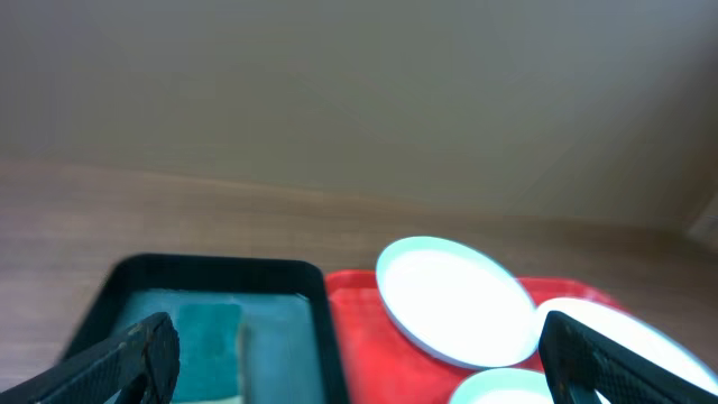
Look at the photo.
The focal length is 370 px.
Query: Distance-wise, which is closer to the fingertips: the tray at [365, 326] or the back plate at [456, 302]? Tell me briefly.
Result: Looks like the tray.
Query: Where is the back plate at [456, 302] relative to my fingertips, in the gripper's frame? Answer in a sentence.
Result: Shift 4.5 inches right, 8.7 inches down and 10.3 inches forward.
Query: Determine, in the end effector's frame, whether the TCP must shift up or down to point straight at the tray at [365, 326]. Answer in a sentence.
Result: To aim directly at the tray at [365, 326], the end effector must shift, in its own frame, down.
